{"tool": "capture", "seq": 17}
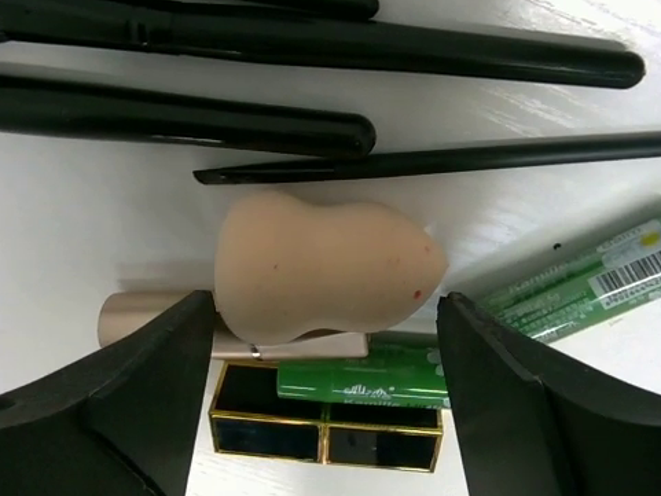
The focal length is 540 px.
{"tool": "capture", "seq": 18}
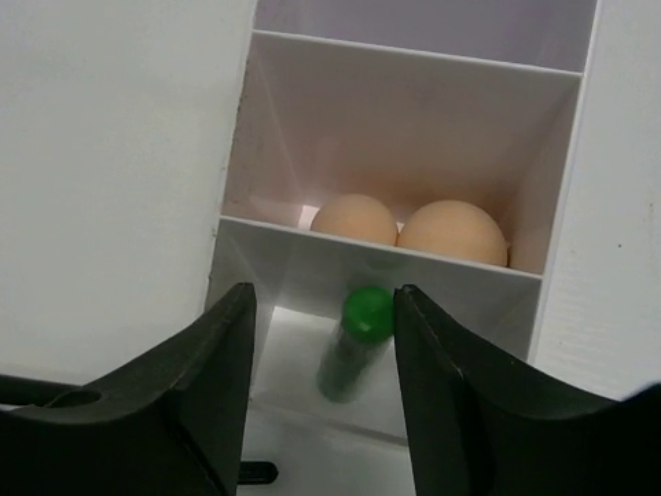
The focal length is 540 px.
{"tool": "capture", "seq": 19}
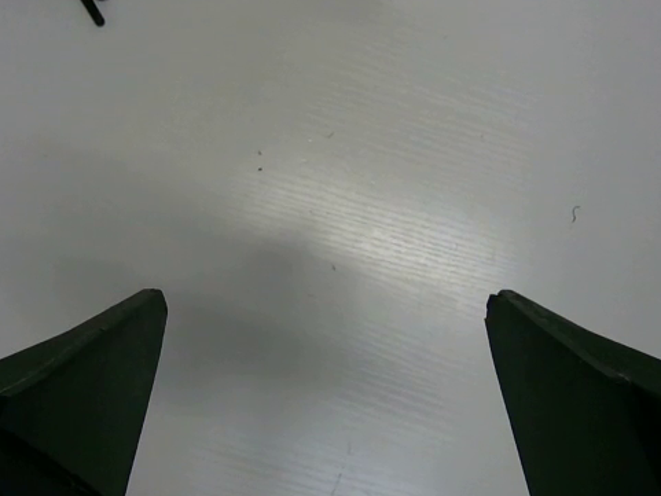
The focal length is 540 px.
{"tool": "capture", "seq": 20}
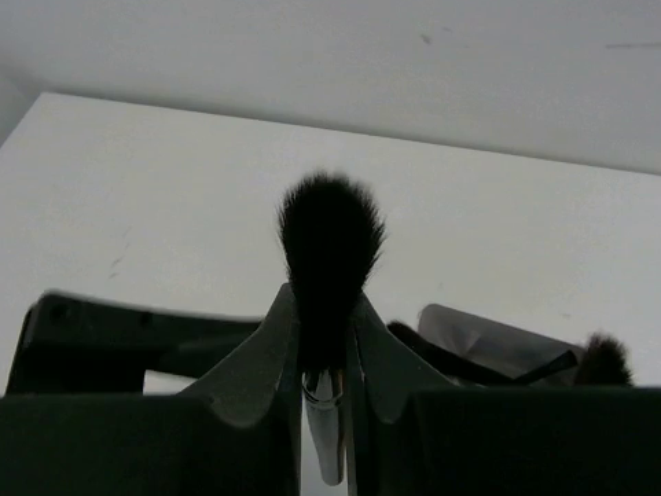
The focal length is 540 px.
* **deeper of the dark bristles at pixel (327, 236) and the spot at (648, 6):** spot at (648, 6)
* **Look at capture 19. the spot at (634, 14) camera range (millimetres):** 318
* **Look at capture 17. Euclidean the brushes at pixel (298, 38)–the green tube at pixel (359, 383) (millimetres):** 101
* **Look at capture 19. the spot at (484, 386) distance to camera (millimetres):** 316
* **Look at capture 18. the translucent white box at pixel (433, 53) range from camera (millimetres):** 146
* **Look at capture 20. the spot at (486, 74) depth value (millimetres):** 427
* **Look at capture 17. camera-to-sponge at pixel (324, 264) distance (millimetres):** 126
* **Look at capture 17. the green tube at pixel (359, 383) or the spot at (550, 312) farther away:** green tube at pixel (359, 383)
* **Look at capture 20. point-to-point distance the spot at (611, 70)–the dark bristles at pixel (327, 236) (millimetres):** 360
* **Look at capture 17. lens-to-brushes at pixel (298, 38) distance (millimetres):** 114
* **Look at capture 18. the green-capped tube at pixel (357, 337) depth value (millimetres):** 172
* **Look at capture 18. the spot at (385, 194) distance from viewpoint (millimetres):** 222
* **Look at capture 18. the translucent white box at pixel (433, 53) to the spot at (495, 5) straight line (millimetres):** 51
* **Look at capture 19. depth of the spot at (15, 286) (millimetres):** 297
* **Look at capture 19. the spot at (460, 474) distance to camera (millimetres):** 316
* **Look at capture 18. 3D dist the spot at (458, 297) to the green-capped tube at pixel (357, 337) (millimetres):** 34
